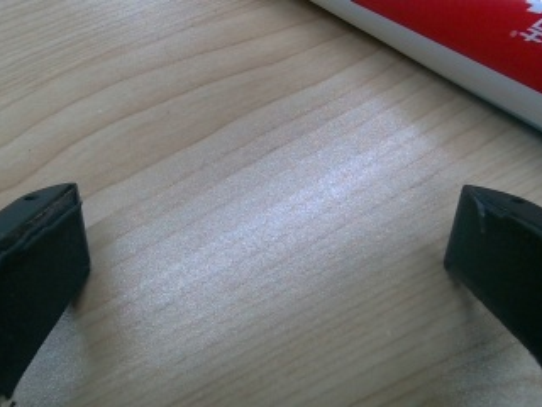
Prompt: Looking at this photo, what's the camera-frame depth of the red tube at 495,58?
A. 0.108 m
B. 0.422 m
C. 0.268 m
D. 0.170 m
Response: A. 0.108 m

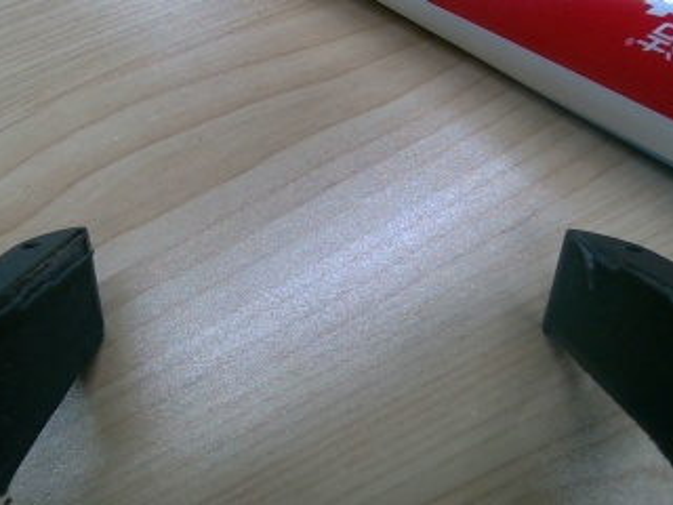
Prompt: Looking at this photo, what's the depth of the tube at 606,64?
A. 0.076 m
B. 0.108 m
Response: B. 0.108 m

